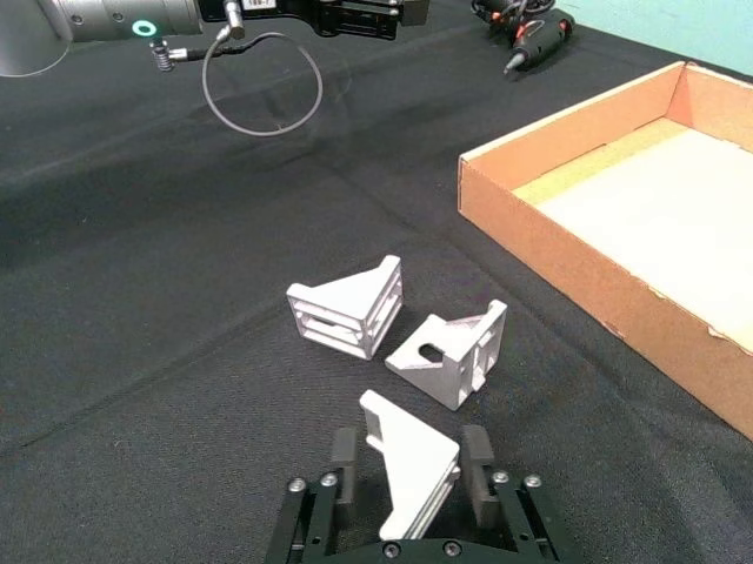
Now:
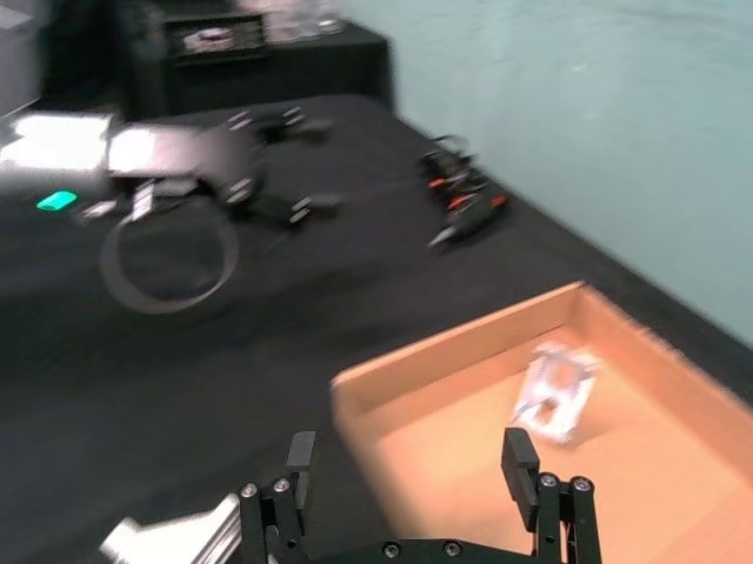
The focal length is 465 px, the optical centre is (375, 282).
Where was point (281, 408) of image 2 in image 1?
[400, 212]
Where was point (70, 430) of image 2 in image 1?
[200, 253]
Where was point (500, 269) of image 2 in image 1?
[581, 84]
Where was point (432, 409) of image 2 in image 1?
[550, 195]
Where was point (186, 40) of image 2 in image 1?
out of view
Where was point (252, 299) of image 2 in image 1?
[337, 137]
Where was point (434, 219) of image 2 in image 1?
[498, 54]
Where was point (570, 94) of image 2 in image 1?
out of view
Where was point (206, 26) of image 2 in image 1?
out of view
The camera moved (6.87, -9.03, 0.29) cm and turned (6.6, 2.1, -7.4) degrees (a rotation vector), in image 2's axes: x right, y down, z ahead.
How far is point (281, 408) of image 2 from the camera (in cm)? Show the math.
In image 1: (400, 212)
Lens distortion: small
Without the rotation = (400, 212) rotated by (-6.6, -2.1, 7.4) degrees = (388, 269)
Parallax in y = 269 − 408 = -139 px
Pixels from centre = 269 − 282 = -13 px
Depth = (focal length × move down − pixels from centre × move ahead) / parallax = (465 × (-9.03) − (-13) × 0.29) / (-139) = (-4198.95 − (-3.77)) / (-139) = -4195.18 / (-139) = 30.2 cm
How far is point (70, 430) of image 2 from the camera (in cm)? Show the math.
In image 1: (200, 253)
Lens distortion: small
Without the rotation = (200, 253) rotated by (-6.6, -2.1, 7.4) degrees = (183, 283)
Parallax in y = 283 − 430 = -147 px
Pixels from centre = 283 − 282 = 1 px
Depth = (focal length × move down − pixels from centre × move ahead) / parallax = (465 × (-9.03) − 1 × 0.29) / (-147) = (-4198.95 − 0.29) / (-147) = -4199.24 / (-147) = 28.6 cm
